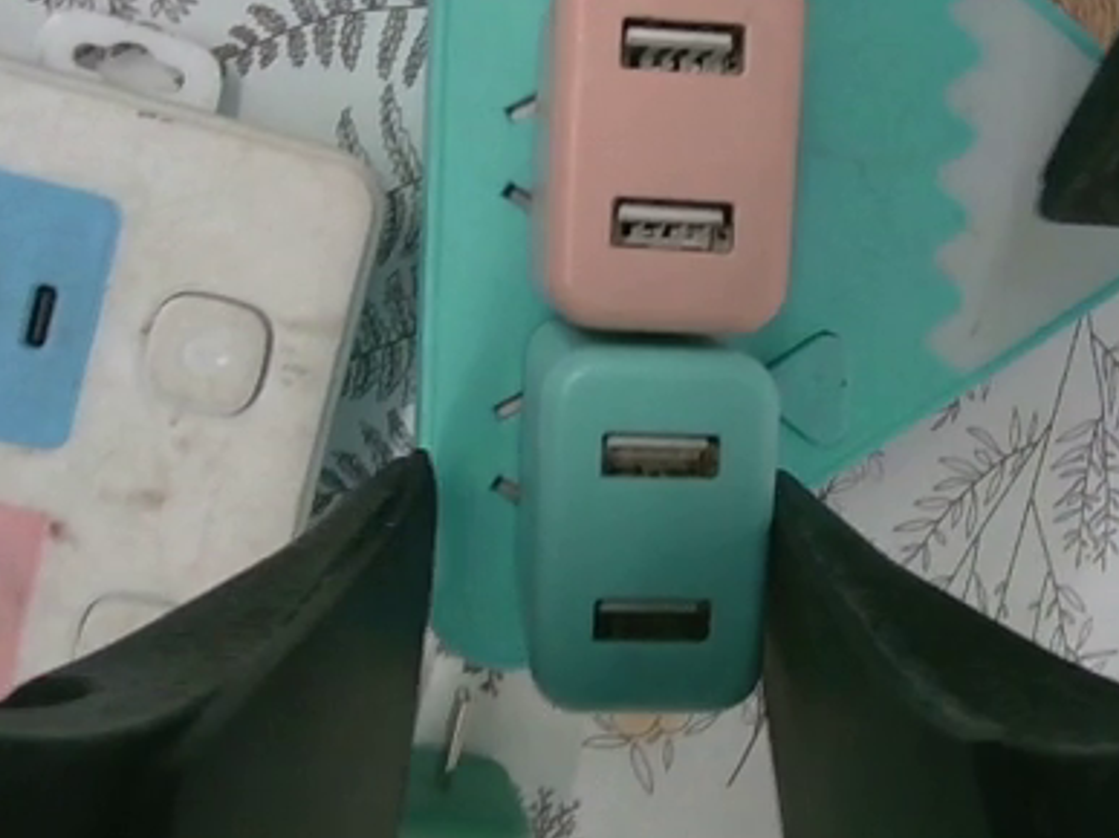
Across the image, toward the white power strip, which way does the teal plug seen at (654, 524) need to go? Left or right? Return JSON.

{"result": "left"}

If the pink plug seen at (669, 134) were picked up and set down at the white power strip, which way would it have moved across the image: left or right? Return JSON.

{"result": "left"}

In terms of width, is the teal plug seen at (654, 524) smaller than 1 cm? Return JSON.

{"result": false}

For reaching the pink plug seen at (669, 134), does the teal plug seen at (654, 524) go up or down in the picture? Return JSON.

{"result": "up"}

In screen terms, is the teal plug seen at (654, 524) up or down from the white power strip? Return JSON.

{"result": "down"}

